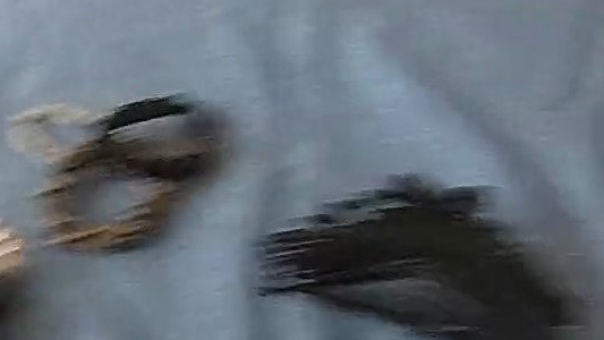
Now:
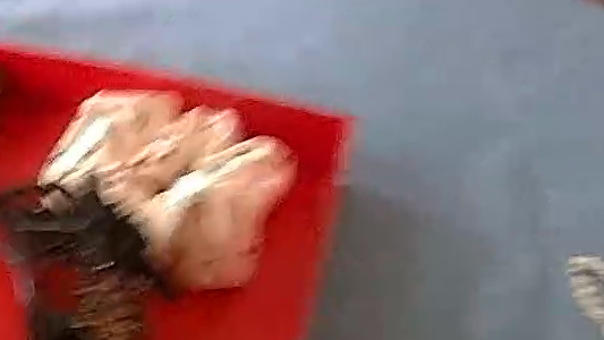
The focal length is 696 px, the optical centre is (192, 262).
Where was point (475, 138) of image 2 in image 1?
out of view
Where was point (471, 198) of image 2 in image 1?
out of view
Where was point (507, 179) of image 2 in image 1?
out of view
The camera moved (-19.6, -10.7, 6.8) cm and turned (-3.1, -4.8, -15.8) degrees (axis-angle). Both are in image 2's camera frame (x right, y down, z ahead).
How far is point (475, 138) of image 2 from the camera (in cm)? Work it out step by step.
Match in image 1: out of view, so can't triangulate
Depth ≈ 31.5 cm
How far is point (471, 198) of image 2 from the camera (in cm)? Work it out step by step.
Match in image 1: out of view, so can't triangulate
Depth ≈ 29.0 cm
